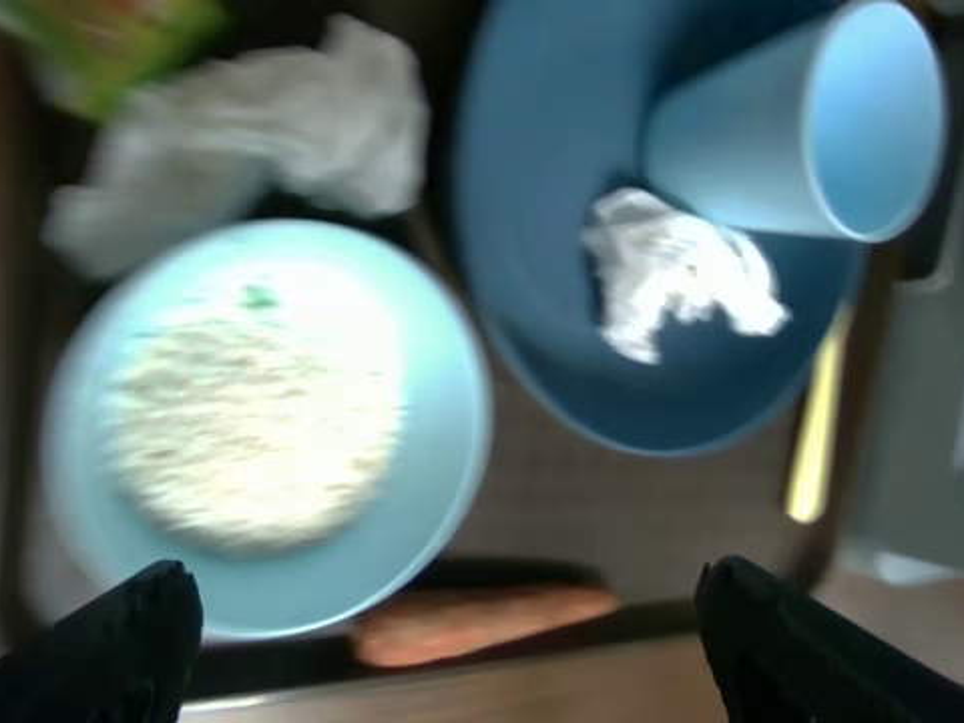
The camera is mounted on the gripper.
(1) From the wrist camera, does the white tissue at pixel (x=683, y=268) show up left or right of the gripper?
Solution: Hmm, right.
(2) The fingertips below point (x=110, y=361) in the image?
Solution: Yes.
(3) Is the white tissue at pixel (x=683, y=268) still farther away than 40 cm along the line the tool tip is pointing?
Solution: No.
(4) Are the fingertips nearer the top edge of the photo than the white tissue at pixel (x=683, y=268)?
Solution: No.
